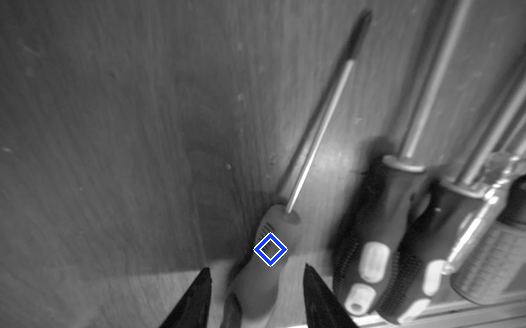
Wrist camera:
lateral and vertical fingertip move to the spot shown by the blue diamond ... Right by 0.005m / up by 0.017m
